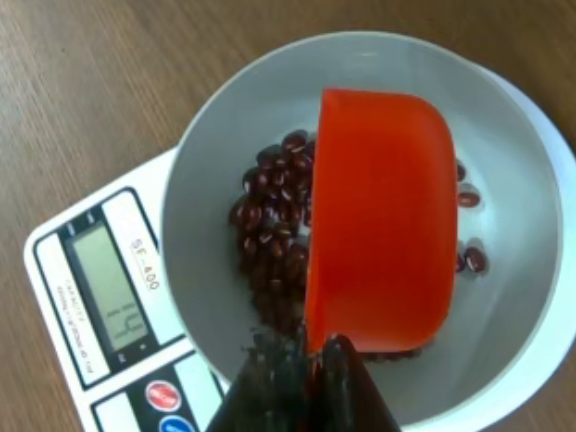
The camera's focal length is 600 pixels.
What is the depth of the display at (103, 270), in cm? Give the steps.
Physical size ≈ 5.1 cm
Opposite edges: (88, 230), (131, 343)
Size in pixels = √((131 - 88)² + (343 - 230)²) = 121 px
Distance from the camera = focal length × physical size / size in pixels = 600 × 5.1 / 121 = 25.3 cm
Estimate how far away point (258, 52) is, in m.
0.288
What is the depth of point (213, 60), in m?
0.290
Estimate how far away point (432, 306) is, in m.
0.111
